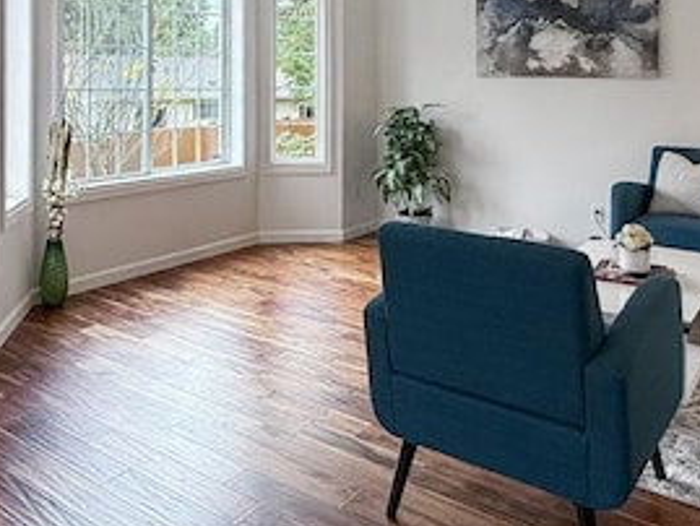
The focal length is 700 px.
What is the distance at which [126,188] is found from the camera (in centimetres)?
464

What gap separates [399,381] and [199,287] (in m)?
2.74

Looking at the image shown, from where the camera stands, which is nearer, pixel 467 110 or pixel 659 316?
pixel 659 316

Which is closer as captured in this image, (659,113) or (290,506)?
(290,506)

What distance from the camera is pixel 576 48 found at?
5093mm

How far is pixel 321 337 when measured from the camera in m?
3.82

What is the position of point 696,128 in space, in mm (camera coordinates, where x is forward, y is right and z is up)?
(4797, 2331, 942)

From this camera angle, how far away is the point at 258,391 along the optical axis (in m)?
3.16

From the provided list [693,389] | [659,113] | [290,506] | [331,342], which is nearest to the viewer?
[290,506]

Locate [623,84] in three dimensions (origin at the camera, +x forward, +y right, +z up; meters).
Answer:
(5.00, 1.94, 1.31)

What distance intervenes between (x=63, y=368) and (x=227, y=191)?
2.43 metres

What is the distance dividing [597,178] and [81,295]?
3.71 meters

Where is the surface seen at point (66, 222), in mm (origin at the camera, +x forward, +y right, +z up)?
(4340, -1787, 278)

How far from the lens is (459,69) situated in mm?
5682

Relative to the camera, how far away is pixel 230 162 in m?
5.56

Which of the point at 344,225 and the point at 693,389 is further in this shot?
the point at 344,225

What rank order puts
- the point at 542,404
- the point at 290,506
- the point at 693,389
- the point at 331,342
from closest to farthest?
the point at 542,404, the point at 290,506, the point at 693,389, the point at 331,342

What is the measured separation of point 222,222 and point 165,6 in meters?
1.70

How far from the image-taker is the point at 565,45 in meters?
5.14

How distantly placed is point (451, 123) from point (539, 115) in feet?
2.44

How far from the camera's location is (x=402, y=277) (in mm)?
1990

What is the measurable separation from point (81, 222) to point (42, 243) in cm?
27

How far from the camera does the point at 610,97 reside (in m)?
5.07
